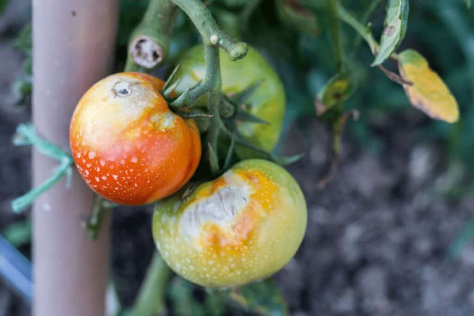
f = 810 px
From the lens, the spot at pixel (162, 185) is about 35.1cm away.
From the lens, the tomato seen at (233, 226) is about 36.1cm away.
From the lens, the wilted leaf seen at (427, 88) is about 41.8cm away.
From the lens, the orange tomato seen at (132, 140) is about 34.0cm away.
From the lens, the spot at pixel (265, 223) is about 36.3cm away.
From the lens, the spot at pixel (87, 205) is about 43.5cm away.
